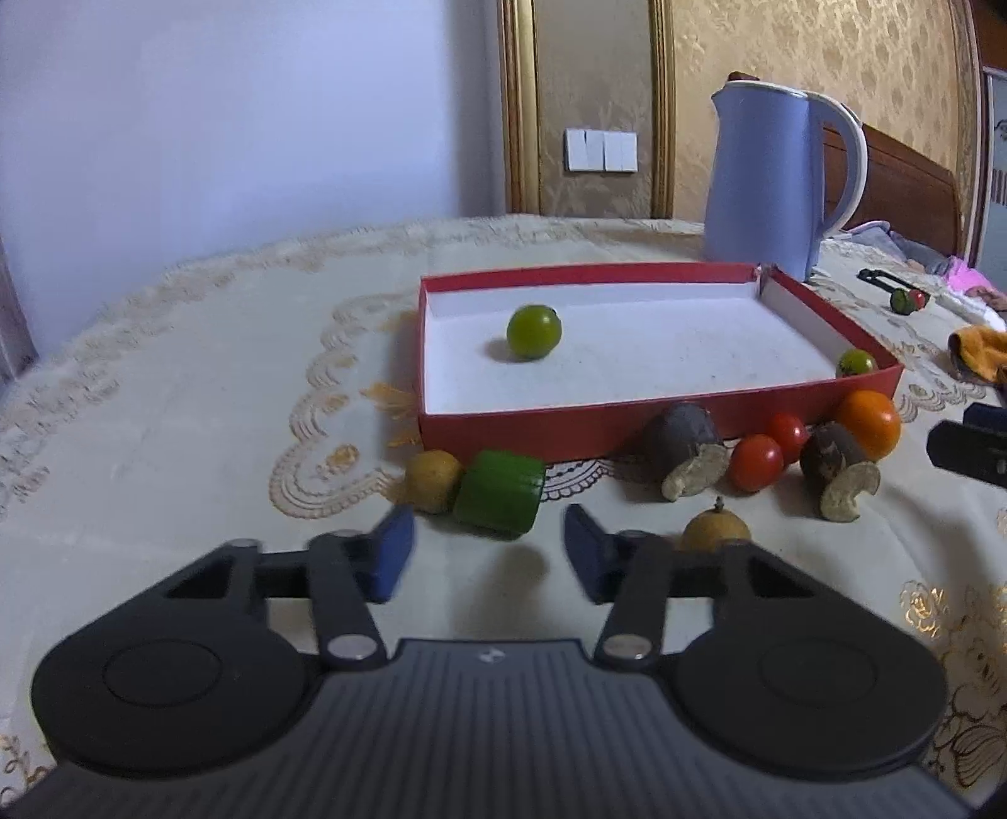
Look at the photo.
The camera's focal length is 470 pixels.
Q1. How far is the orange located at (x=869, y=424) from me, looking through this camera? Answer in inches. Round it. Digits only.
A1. 8

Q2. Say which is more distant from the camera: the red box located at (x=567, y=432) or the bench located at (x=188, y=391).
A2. bench

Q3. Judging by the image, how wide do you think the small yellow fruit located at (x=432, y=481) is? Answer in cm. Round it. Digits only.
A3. 2

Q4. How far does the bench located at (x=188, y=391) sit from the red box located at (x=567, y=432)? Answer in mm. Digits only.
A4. 269

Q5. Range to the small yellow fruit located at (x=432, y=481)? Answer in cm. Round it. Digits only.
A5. 19

